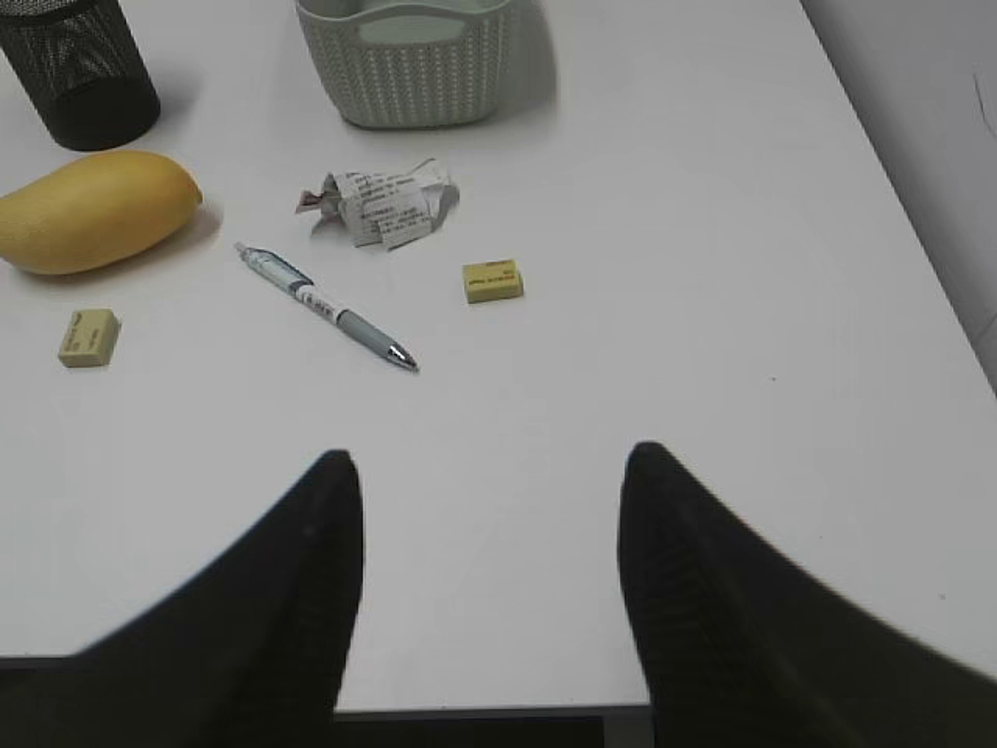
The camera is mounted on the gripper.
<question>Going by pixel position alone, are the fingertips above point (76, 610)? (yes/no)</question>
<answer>Yes.</answer>
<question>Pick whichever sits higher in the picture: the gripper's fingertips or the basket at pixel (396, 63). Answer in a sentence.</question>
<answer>In the picture, the basket at pixel (396, 63) appears higher than the gripper's fingertips.</answer>
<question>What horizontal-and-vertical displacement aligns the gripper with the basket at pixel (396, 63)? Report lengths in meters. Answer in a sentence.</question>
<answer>0.054 m to the left and 0.035 m up should do it.</answer>
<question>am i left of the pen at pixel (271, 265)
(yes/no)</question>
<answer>No.</answer>
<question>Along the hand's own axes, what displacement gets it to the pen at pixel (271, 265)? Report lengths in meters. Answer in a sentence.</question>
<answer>Move the gripper 0.125 m to the left, 0.072 m down and 0.337 m forward.</answer>
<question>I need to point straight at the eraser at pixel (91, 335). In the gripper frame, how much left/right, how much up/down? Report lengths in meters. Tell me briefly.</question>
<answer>Go 0.215 m to the left and 0.096 m down.</answer>
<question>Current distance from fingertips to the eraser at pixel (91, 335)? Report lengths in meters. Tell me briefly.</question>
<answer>0.374 m in a straight line.</answer>
